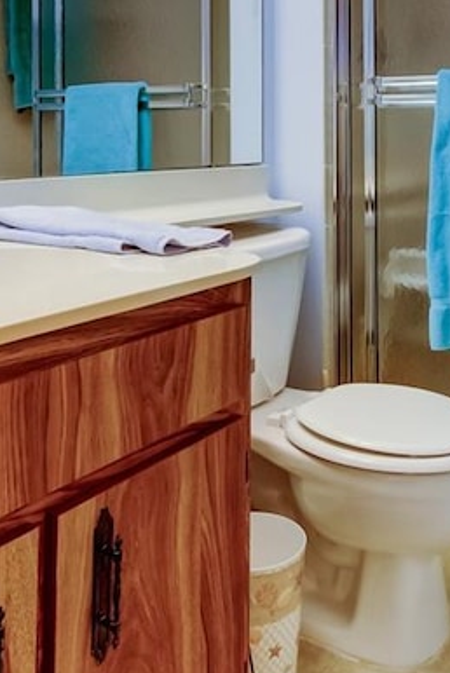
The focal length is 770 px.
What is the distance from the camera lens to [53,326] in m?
0.83

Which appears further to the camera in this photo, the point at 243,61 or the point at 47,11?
the point at 243,61

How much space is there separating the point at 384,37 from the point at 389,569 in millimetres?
1220

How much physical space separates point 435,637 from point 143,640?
80 cm

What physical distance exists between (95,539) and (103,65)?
3.47 feet

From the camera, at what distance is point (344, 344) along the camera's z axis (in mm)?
2081

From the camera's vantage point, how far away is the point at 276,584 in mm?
1460

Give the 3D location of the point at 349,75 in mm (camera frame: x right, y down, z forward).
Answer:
(322, -680, 1922)

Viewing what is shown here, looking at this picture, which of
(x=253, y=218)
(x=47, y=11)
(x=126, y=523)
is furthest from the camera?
(x=253, y=218)

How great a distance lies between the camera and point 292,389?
1965mm

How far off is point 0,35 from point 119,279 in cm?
75

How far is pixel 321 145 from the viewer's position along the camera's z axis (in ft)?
6.39

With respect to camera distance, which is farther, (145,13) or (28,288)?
(145,13)

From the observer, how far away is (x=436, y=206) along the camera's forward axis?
1.74 metres

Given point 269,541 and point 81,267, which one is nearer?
point 81,267

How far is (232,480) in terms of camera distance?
1124 mm

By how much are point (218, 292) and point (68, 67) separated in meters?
0.77

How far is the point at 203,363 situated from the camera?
1040 mm

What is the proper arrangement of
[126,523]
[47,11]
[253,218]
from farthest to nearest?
[253,218], [47,11], [126,523]

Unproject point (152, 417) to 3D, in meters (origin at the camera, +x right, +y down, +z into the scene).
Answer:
(-0.08, 0.09, 0.98)

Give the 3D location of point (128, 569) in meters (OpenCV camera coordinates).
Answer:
(-0.10, 0.25, 1.00)

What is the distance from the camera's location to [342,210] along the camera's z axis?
6.57 feet

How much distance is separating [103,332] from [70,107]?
2.77 ft
